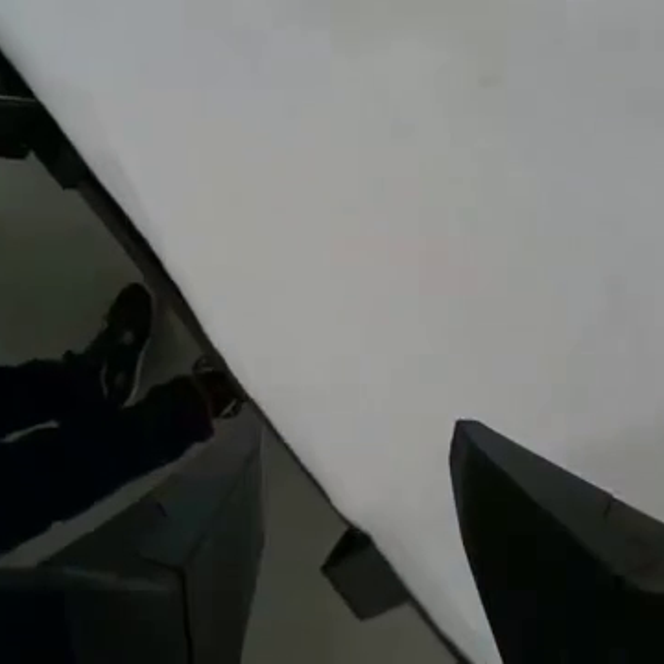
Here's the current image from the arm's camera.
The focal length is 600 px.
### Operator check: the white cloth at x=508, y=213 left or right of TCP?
right

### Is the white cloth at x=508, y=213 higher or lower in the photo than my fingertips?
higher

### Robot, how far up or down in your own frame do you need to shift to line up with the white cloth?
up: 2.6 cm

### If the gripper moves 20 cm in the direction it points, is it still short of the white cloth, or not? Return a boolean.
false

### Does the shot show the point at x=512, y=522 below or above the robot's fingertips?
below

